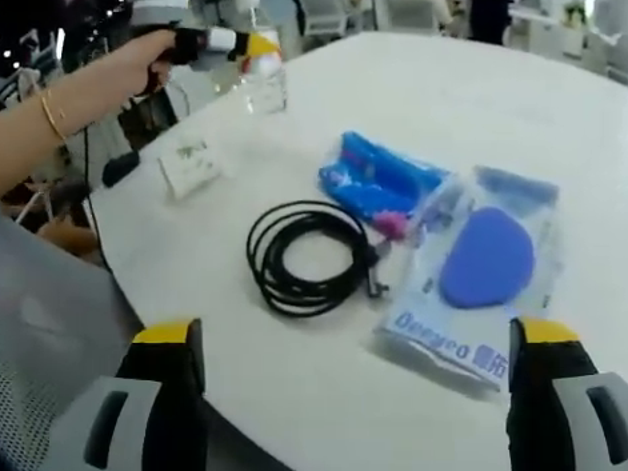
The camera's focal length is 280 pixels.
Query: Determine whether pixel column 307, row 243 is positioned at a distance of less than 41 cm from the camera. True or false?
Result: true
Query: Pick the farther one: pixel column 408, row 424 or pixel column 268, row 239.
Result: pixel column 268, row 239
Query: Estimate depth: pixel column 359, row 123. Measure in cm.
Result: approx. 40.5 cm
